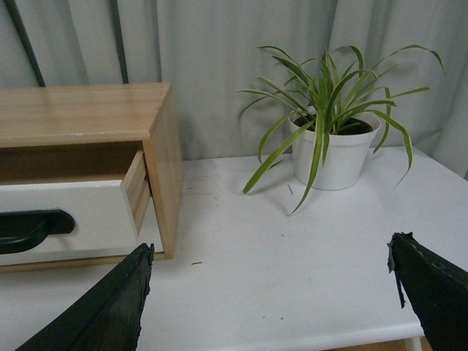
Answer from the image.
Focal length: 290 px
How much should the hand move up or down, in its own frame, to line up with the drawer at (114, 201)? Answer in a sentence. The up/down move of the end effector in its own frame that lines it up with the drawer at (114, 201) is 7.8 cm down.
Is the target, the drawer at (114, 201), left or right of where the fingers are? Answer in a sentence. To bring the tool in line with the drawer, nudge it left.
